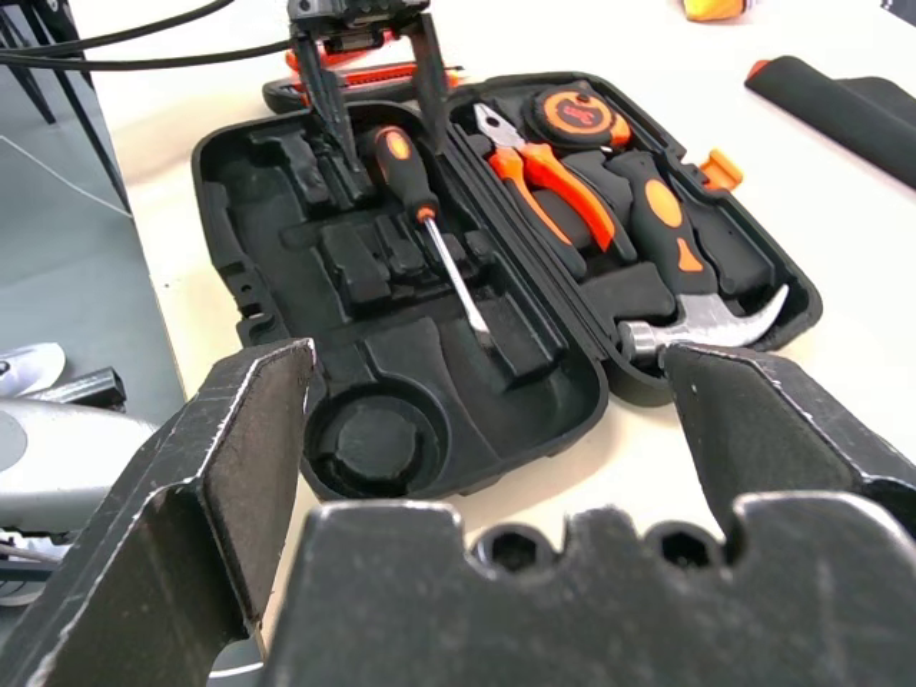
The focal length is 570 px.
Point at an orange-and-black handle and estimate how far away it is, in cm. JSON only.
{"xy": [663, 235], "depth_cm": 31.3}
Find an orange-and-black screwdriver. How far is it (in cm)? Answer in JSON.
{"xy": [402, 168], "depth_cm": 31.9}
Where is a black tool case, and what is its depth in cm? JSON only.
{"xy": [421, 414], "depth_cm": 24.5}
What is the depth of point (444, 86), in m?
0.312
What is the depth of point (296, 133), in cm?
32.9
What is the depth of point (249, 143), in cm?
32.6
